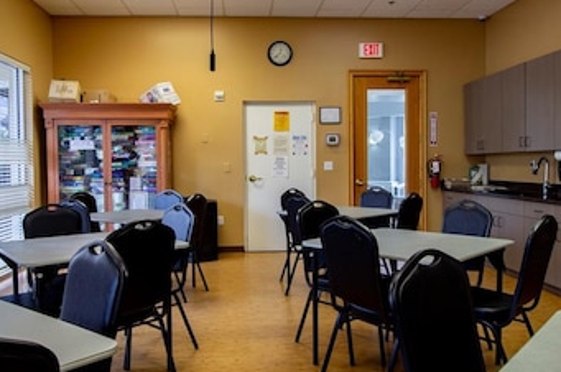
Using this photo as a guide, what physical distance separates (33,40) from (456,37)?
5485 millimetres

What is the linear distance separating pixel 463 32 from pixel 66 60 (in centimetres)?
538

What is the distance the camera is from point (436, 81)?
6.56 meters

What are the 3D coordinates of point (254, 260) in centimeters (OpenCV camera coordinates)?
(-35, 94, 596)

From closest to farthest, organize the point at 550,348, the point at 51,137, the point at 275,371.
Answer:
the point at 550,348, the point at 275,371, the point at 51,137

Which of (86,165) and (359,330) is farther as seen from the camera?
(86,165)

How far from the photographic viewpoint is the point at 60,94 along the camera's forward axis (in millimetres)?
5679

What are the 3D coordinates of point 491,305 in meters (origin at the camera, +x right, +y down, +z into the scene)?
(1.12, 0.64, 2.60)

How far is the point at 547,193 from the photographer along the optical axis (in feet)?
16.4

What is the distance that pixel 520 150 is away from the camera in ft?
17.9

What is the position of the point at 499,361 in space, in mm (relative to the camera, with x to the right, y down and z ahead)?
(1273, 1023, 2843)

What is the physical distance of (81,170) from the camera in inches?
226

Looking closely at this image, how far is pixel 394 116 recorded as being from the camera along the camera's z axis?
21.7 feet

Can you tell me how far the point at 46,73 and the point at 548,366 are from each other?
621cm

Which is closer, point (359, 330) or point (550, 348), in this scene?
point (550, 348)

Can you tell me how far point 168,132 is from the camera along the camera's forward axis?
591 centimetres

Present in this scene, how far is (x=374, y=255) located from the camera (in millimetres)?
2292

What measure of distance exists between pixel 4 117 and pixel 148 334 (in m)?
3.09

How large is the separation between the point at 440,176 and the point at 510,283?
199 cm

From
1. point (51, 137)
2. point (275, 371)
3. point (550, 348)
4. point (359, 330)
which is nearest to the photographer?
point (550, 348)

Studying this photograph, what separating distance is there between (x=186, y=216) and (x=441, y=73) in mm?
4652

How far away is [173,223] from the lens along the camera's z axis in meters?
3.50

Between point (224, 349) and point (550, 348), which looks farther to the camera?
point (224, 349)
